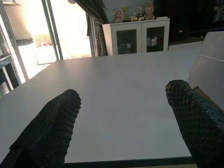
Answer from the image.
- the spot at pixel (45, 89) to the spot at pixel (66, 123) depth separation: 0.36 meters
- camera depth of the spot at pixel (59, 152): 0.07 meters
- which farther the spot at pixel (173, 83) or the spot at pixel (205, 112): the spot at pixel (173, 83)
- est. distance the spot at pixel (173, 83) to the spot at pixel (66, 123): 0.07 meters
